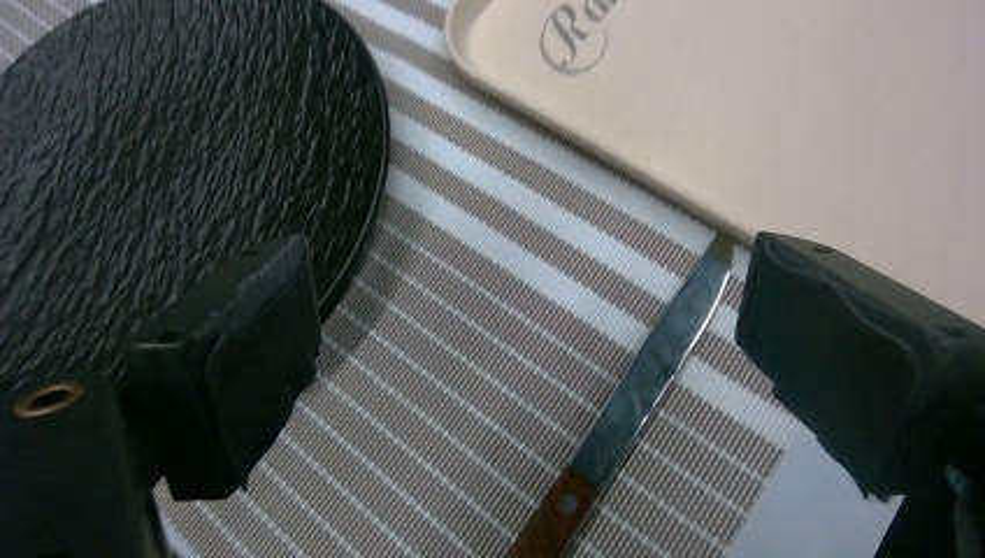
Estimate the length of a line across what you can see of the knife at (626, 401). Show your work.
True size ~ 1.4 cm
Opposite edges: (614, 393), (649, 416)
Apparent size = sqrt((649 - 614)**2 + (416 - 393)**2) = 42 px
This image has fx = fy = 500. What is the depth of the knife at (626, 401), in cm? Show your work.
Depth = focal length * true size / apparent size = 500 * 1.4 / 42 = 16.7 cm
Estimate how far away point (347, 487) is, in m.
0.178
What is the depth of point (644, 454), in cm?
16.8
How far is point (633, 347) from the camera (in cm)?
18.2
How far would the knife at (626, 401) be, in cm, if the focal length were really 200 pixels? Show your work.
Depth = focal length * true size / apparent size = 200 * 1.4 / 42 = 6.7 cm
